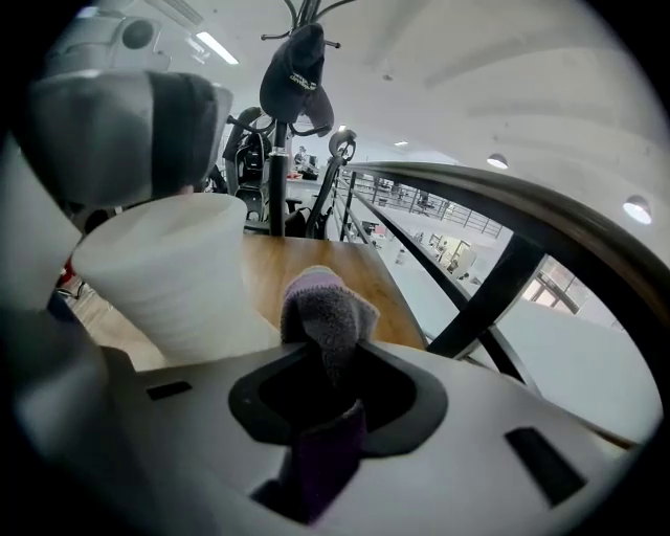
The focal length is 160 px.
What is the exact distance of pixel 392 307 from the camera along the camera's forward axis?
0.31 metres

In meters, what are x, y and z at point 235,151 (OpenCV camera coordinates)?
(-0.849, -0.910, 0.982)

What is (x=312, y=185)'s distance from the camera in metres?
1.72

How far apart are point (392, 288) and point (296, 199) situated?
1.19 m

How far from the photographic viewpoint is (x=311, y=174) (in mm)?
1855

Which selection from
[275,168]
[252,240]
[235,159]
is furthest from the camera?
[235,159]

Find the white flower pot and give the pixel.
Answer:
(169,277)

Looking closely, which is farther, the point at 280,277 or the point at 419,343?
the point at 280,277

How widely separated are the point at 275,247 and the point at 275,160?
0.788 feet

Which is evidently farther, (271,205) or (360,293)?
(271,205)

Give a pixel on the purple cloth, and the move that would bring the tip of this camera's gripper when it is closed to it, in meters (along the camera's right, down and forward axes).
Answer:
(322, 313), offset (-0.002, -0.025, -0.022)

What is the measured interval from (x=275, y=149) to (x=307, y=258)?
12.14 inches

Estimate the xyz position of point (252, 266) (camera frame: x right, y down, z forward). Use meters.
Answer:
(-0.201, 0.008, 0.338)

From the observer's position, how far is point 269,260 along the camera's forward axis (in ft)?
1.21

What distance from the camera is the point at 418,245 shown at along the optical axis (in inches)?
17.80

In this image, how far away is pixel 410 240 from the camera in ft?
1.57

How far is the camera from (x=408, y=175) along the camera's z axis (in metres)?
0.42

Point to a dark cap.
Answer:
[295,63]

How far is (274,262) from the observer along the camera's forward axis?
14.35 inches

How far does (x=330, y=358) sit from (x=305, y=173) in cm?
217.8
